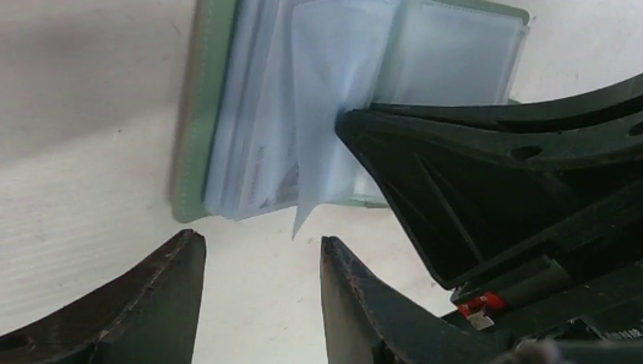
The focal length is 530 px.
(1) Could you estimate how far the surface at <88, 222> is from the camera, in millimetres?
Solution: 192 millimetres
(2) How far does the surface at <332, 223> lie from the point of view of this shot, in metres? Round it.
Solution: 0.27 metres
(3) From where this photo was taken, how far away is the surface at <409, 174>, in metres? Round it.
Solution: 0.21 metres
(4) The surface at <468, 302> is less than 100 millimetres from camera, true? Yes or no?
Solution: No
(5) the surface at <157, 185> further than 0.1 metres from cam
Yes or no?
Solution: Yes
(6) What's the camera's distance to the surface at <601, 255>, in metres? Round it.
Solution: 0.17 metres
